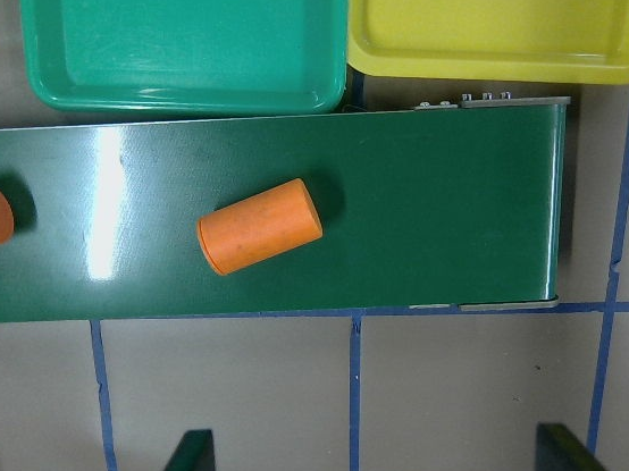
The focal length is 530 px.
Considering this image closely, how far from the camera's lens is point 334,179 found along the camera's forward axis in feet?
1.293

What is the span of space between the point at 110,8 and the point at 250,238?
229 millimetres

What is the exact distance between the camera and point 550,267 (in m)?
0.402

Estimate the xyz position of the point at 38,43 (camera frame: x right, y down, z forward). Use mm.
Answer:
(-216, -150, 424)

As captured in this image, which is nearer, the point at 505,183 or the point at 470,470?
the point at 505,183

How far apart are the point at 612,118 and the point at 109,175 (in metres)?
0.412

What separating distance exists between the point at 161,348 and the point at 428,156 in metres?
0.304

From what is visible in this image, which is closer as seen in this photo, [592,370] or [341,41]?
[341,41]

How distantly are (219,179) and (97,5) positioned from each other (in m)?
0.180

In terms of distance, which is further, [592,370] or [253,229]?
[592,370]

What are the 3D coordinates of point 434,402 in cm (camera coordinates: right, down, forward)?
(11.7, 16.3, 50.8)

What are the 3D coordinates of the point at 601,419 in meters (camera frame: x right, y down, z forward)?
(0.284, 0.183, 0.509)

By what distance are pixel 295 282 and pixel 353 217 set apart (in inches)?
2.66

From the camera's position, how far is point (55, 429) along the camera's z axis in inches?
20.64

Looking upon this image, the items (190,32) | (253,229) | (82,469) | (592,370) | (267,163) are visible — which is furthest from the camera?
(82,469)

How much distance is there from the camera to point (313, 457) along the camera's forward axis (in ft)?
1.722

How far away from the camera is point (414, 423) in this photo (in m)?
0.514

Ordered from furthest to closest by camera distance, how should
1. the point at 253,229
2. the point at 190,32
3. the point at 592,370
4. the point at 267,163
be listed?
the point at 592,370, the point at 190,32, the point at 267,163, the point at 253,229

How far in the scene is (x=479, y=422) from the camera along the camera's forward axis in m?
0.512

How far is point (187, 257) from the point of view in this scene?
1.343ft

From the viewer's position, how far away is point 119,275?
412mm

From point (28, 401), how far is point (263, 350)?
23.6 centimetres

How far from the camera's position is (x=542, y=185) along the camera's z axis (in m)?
0.390
